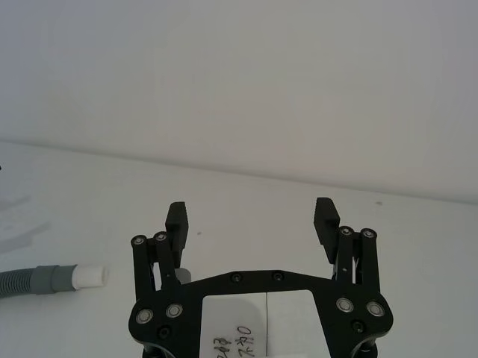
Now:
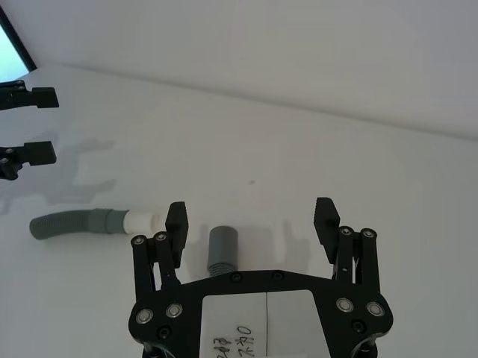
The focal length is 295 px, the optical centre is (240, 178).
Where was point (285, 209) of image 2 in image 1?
[235, 249]
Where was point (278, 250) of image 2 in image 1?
hidden
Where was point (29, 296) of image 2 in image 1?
out of view
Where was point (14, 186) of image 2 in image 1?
out of view
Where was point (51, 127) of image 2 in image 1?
out of view
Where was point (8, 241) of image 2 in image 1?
out of view
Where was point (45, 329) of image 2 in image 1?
out of view
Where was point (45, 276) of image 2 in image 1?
out of view
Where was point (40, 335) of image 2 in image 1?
out of view
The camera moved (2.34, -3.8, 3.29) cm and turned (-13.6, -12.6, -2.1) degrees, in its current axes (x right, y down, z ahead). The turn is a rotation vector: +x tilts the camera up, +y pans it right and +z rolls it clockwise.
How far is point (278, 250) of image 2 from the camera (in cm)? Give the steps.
In image 1: hidden, so can't triangulate
Estimated depth: about 34.3 cm
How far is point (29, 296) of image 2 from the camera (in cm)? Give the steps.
In image 1: out of view, so can't triangulate
Estimated depth: about 30.8 cm
